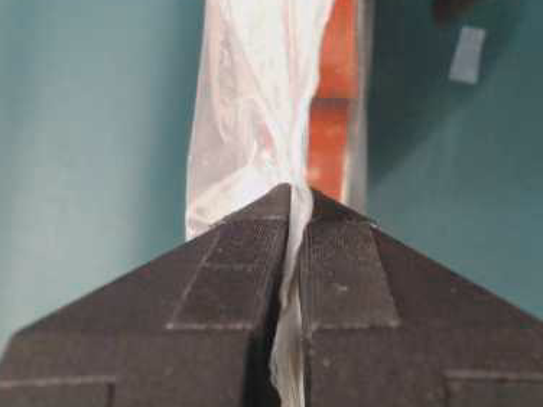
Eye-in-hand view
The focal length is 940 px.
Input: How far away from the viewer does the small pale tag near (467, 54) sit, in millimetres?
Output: 304 mm from the camera.
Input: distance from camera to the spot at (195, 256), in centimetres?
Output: Approximately 11.6 cm.
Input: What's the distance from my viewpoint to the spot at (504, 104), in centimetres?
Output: 30.8 cm, roughly.
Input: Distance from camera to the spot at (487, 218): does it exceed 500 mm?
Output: nope
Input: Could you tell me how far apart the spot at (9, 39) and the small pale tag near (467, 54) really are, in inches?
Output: Around 6.0 in, point to point.
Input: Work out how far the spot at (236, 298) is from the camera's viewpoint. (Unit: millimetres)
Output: I'd say 102 mm.
